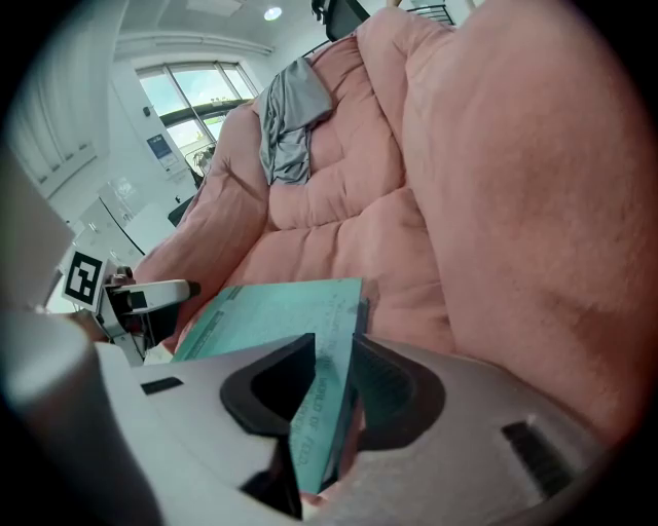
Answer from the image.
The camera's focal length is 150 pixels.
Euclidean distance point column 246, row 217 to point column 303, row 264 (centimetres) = 20.7
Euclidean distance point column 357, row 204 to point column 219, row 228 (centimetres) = 30.3
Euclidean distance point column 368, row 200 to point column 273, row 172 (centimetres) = 27.5
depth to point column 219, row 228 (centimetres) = 30.1
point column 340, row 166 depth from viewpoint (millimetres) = 313
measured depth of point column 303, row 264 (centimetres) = 28.6
